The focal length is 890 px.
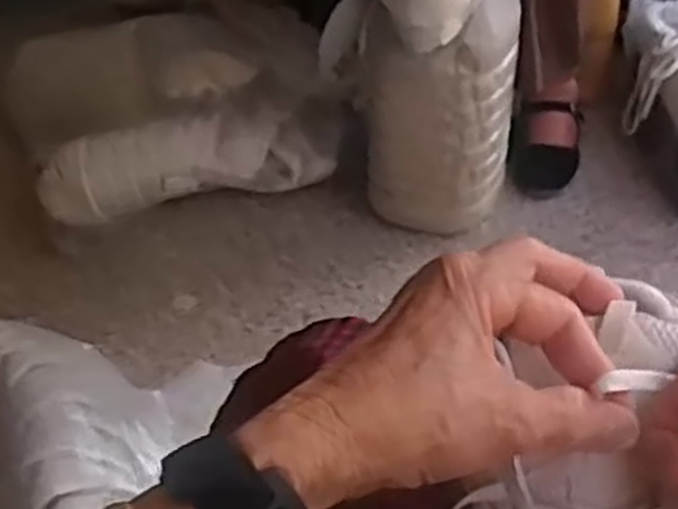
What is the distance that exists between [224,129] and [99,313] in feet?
1.021

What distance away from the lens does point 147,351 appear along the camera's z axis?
1.099 metres

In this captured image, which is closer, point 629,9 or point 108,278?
point 108,278

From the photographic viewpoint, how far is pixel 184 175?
1.267 metres

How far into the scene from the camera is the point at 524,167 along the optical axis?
1.291 m

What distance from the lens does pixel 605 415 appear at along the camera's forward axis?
0.320m

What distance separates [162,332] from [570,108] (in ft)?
2.196

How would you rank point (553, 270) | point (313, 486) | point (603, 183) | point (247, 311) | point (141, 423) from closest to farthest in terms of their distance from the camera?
point (313, 486), point (553, 270), point (141, 423), point (247, 311), point (603, 183)

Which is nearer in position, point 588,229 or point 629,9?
point 588,229

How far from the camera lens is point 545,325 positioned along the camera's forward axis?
1.065 ft

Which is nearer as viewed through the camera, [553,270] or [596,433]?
[596,433]

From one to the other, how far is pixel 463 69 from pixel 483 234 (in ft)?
0.830

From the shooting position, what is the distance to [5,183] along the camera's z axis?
63.51 inches

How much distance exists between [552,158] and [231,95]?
465mm

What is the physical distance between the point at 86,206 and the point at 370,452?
3.329 feet

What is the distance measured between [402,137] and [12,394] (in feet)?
1.834

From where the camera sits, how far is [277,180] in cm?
127.7

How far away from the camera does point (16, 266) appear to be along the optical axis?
1309 millimetres

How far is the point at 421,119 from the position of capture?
1.109 metres

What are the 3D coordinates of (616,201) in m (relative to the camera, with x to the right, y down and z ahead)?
(0.404, -0.075, 1.308)

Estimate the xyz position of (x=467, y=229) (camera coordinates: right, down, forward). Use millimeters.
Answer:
(175, -33, 1221)

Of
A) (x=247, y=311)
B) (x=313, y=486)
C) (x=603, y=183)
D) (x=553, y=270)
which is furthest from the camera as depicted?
(x=603, y=183)

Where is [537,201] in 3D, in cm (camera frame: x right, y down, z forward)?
(28.5, -7.3, 128.7)
